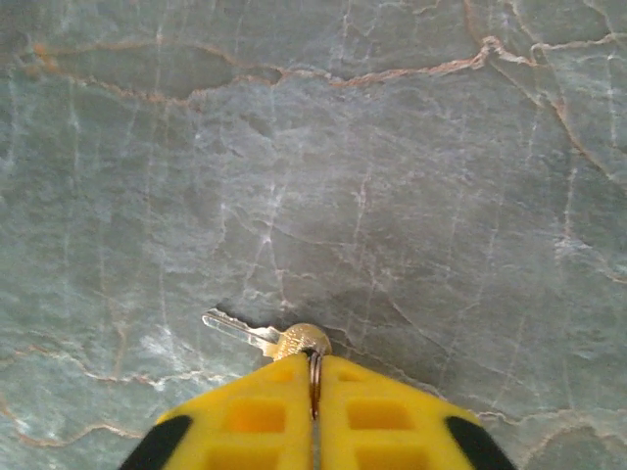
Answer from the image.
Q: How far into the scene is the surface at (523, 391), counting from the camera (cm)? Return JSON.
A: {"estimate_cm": 9.2}
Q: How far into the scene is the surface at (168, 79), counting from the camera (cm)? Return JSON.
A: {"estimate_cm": 10.6}
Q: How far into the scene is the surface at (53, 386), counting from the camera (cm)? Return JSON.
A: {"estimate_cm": 10.3}
